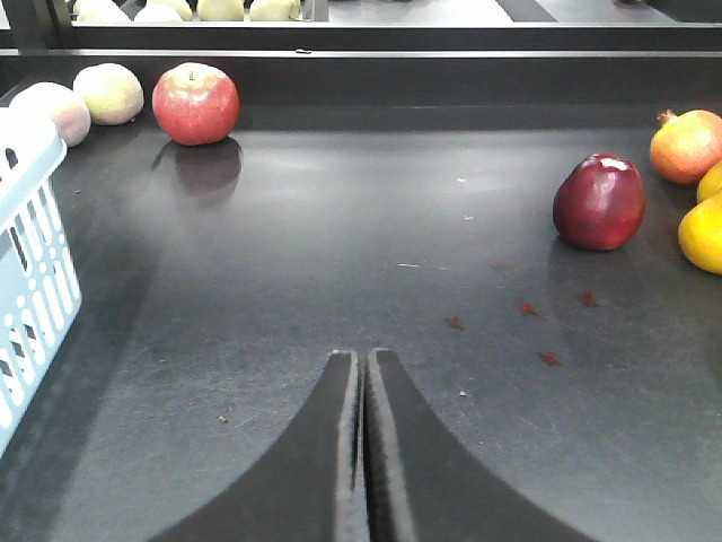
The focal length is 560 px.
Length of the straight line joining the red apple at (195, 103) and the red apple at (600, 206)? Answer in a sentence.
The Euclidean distance from the red apple at (195, 103) to the red apple at (600, 206) measures 45.4cm.
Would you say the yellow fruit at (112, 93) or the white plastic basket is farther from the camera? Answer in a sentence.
As for the yellow fruit at (112, 93) and the white plastic basket, the farther away is the yellow fruit.
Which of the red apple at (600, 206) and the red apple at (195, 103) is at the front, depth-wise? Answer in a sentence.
Depth-wise, of the red apple at (600, 206) and the red apple at (195, 103), the nearer is the red apple at (600, 206).
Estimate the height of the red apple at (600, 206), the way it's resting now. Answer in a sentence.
The red apple at (600, 206) stands 8.5cm high.
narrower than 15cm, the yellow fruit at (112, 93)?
Yes
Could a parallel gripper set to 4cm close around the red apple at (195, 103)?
No
